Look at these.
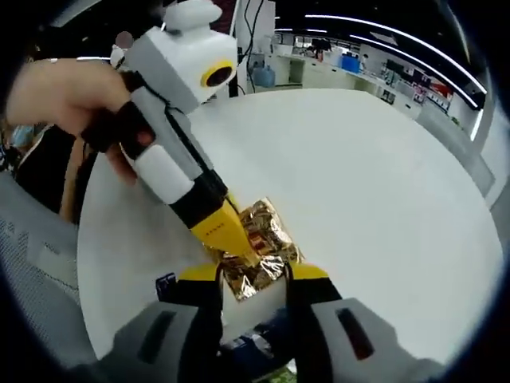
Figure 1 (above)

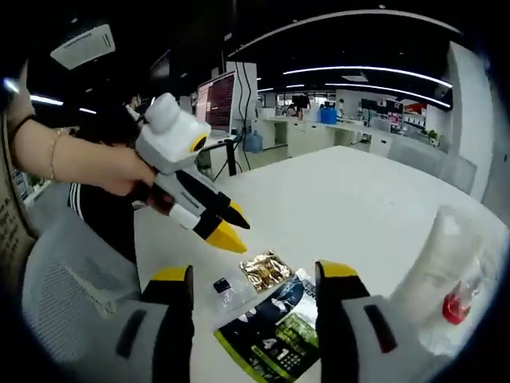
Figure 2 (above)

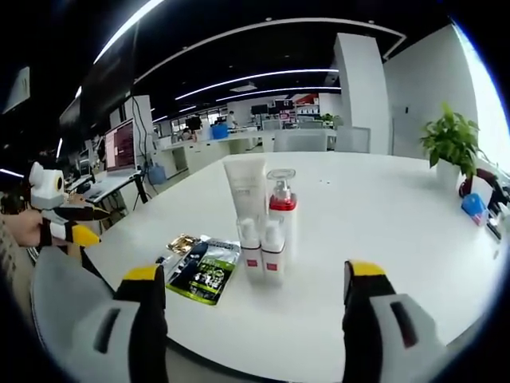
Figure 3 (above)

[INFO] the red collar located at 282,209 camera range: 225 millimetres
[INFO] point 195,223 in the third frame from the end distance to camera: 87 millimetres
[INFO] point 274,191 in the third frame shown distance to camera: 232 millimetres
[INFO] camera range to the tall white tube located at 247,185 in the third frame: 236 millimetres
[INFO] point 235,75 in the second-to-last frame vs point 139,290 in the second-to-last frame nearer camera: point 139,290 in the second-to-last frame
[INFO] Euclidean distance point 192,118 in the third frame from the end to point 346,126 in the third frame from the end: 317 millimetres
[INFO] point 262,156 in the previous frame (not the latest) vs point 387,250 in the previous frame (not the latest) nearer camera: point 387,250 in the previous frame (not the latest)
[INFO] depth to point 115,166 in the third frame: 620 millimetres
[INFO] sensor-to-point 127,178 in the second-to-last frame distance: 157 millimetres
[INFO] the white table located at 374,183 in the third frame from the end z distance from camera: 183 millimetres
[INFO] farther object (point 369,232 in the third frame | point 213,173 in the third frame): point 213,173 in the third frame
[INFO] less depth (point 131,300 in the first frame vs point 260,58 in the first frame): point 131,300 in the first frame
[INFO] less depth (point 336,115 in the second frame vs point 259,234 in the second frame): point 259,234 in the second frame
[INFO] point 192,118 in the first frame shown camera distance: 306 millimetres
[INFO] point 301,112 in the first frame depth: 320 millimetres
